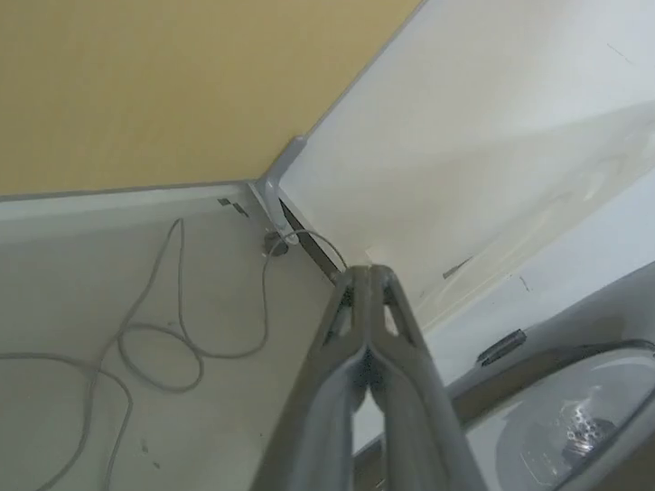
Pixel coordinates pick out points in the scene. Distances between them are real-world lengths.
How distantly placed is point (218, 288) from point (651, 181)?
32.69 inches

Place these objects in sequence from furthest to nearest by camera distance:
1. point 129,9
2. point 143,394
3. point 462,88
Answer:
point 462,88, point 143,394, point 129,9

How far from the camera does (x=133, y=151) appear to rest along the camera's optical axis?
773mm

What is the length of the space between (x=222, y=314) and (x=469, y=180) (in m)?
0.631

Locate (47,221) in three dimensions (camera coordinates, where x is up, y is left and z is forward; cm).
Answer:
(4.2, 50.2, 84.0)

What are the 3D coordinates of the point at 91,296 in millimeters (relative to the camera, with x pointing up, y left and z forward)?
(-90, 408, 806)

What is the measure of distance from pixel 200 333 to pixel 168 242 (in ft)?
0.769

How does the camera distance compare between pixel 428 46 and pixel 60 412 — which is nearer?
pixel 60 412

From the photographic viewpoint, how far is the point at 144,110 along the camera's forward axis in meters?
0.714

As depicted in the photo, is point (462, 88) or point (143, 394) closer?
point (143, 394)

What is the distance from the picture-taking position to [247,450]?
0.776 metres

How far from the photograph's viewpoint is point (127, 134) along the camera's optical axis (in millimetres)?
740

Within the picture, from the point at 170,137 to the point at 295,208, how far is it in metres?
0.519

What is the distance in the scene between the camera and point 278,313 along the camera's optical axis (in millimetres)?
1056

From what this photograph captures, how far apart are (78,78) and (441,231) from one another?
2.565ft

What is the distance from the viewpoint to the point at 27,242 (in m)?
0.805

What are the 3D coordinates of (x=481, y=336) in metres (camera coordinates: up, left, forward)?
(-0.115, -0.193, 0.535)

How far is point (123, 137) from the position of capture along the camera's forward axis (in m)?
0.737

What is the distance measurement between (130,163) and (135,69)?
19.7 cm

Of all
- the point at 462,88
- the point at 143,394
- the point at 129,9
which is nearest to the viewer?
the point at 129,9

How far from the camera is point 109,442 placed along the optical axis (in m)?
0.660

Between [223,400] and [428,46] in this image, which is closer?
[223,400]

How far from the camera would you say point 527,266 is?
515 millimetres
